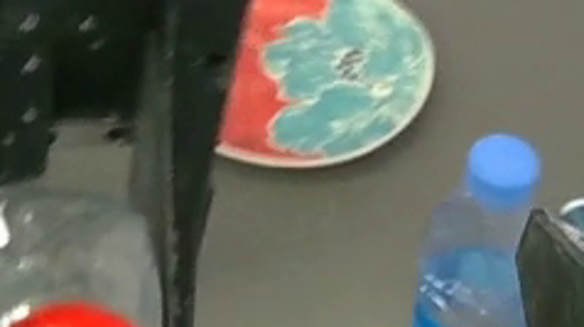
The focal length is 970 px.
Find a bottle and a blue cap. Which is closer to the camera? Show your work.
Bottle: at (467, 325), depth: about 50.4 cm
Blue cap: at (501, 161), depth: about 44.6 cm
Compare the depths: 44.6 < 50.4
Answer: blue cap
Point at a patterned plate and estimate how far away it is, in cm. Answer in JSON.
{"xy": [332, 79], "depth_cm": 78.2}
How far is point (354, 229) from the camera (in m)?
0.691
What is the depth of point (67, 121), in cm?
27.1
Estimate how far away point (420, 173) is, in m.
0.725
